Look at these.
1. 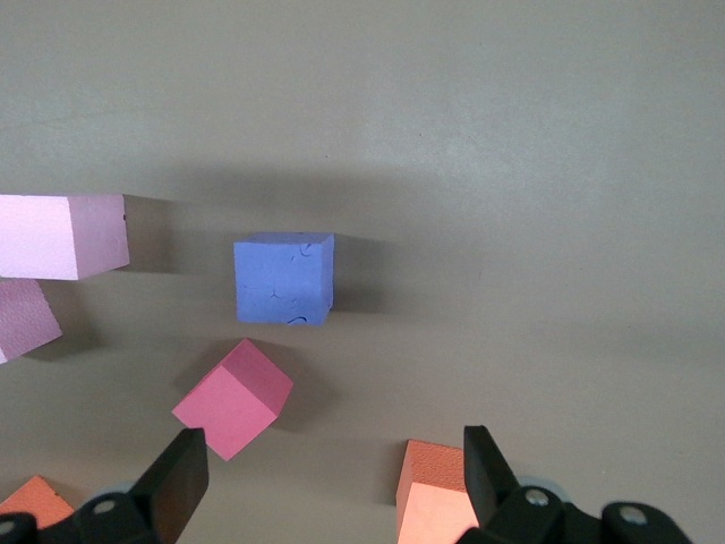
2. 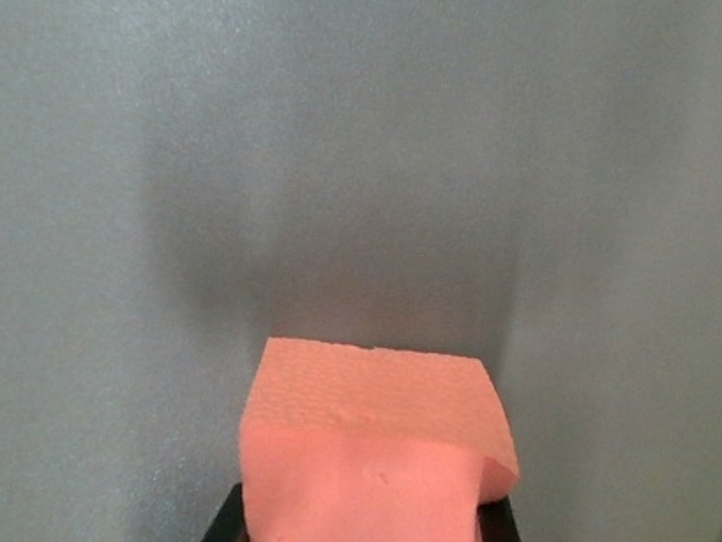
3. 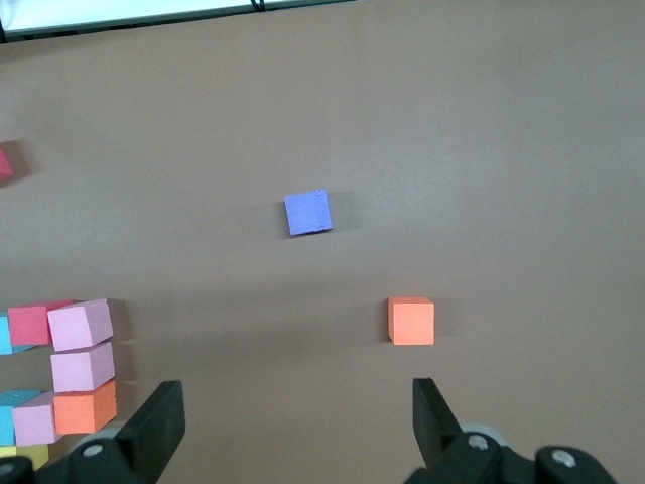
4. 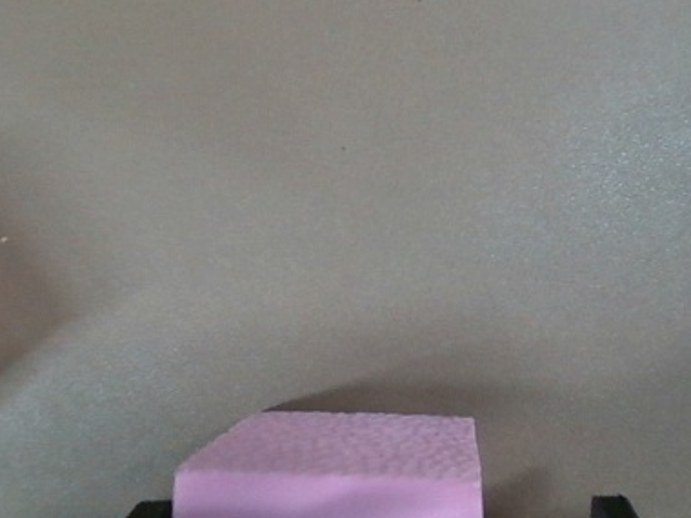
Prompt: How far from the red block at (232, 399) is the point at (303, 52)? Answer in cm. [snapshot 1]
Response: Approx. 26.7 cm

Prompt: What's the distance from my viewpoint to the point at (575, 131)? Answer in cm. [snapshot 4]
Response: Approx. 19.1 cm

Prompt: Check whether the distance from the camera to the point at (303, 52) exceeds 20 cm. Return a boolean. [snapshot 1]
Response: True

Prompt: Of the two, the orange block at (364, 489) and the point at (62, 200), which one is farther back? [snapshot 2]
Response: The point at (62, 200)

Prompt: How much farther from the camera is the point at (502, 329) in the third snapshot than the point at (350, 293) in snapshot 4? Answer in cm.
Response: 42.8 cm

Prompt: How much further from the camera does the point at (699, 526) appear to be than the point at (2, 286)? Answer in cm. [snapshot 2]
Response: Approx. 3.7 cm

